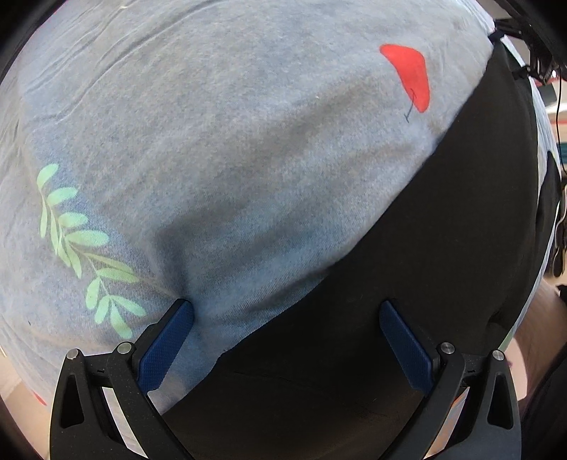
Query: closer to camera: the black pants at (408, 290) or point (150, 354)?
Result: point (150, 354)
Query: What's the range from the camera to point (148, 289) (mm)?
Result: 107
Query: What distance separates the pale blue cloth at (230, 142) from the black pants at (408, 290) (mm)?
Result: 135
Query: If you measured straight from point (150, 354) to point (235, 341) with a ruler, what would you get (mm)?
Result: 58
